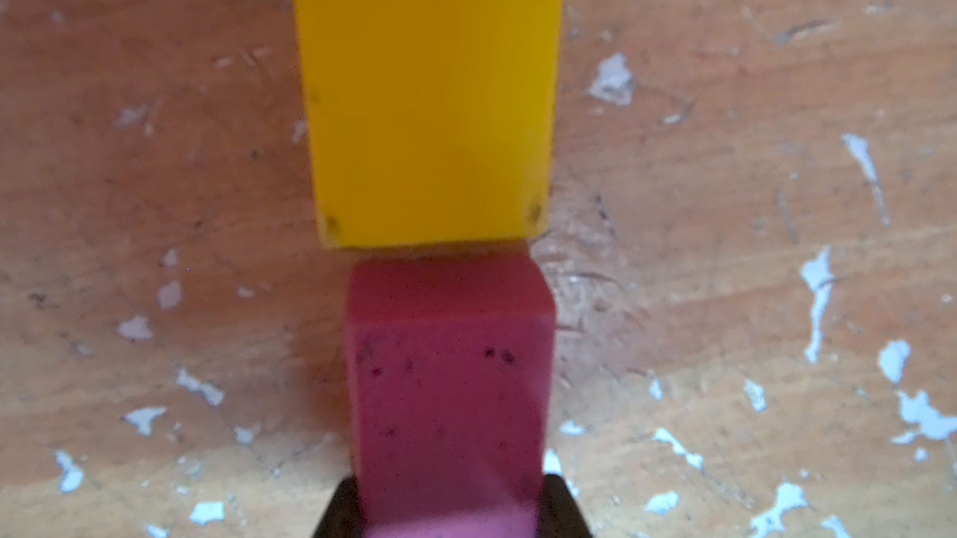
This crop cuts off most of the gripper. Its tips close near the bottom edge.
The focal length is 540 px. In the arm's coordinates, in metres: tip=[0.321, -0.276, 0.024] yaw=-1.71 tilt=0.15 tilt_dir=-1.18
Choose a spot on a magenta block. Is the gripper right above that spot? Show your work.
Magenta block: at (451, 389)
Where the gripper would land: (454, 502)
Gap right in the picture ≈ -0.001 m
Gap up in the picture ≈ 0.031 m
Picture right, in the arm's axes = (cos(yaw), sin(yaw)) = (cos(-1.71), sin(-1.71)) = (-0.139, -0.990)
Picture up, in the arm's axes = (-sin(yaw), cos(yaw)) = (0.990, -0.139)
Move = gap right × picture right + gap up × picture up = -0.001 × (-0.139, -0.990) + 0.031 × (0.990, -0.139) = (0.031, -0.003) m
Goal = tip + move = (0.321, -0.276) + (0.031, -0.003) = (0.352, -0.279) m
Length of the move = √(0.031² + (-0.003)²) = 0.031 m
Lined up (within 0.02 m)? 0.031 ≥ 0.02, so no
